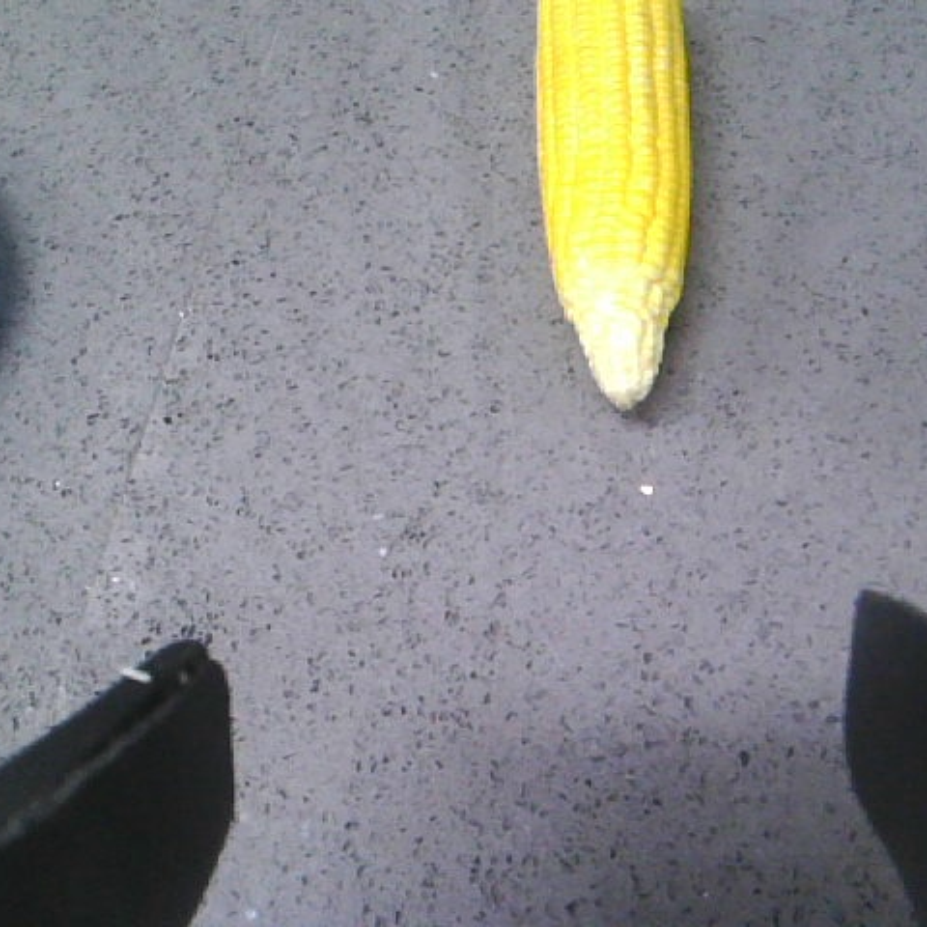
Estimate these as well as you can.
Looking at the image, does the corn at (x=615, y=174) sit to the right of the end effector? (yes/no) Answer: yes
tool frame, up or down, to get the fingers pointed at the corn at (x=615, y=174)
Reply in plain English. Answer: To aim directly at the corn at (x=615, y=174), the end effector must shift, in its own frame, up.
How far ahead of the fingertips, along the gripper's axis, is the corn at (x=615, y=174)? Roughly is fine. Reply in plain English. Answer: Ignoring sideways offset, the corn at (x=615, y=174) is ahead of the fingertips along the approach axis by 19 cm.
